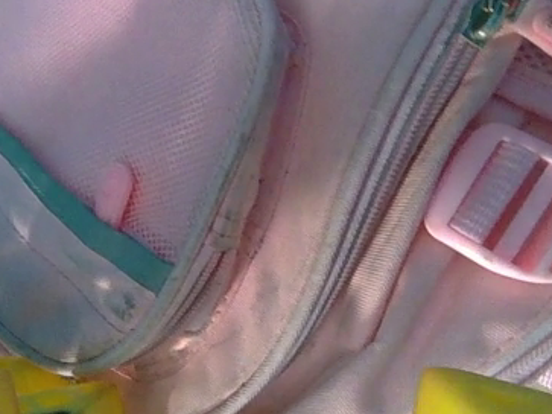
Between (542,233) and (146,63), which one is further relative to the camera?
(146,63)

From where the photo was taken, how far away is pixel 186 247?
0.552ft

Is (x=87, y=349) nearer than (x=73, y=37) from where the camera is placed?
Yes

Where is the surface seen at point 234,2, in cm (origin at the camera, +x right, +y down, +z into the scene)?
(-1.2, -6.2, 17.7)

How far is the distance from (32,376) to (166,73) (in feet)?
0.366

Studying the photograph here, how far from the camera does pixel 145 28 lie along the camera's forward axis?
19.8 cm

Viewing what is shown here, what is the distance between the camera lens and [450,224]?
0.516 feet

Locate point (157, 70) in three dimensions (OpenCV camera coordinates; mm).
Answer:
(-39, -45, 190)

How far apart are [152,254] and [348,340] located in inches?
2.39

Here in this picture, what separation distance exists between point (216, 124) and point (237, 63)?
0.74 inches

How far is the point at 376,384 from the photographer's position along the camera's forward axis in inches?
6.43

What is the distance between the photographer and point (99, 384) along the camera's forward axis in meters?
0.185

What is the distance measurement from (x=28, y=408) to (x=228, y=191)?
8.1cm

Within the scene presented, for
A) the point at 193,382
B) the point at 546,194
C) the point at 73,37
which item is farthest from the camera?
the point at 73,37

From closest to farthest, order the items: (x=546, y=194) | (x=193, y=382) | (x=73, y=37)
(x=546, y=194), (x=193, y=382), (x=73, y=37)

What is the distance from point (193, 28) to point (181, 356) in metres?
0.103

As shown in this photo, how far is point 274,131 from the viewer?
17.1cm

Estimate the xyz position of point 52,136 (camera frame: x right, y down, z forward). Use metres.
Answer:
(-0.085, -0.027, 0.218)

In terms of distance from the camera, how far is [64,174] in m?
0.208

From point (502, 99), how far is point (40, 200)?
15.5 cm

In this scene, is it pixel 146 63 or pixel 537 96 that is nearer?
pixel 537 96

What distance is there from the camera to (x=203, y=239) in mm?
168

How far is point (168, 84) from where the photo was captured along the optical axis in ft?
0.611
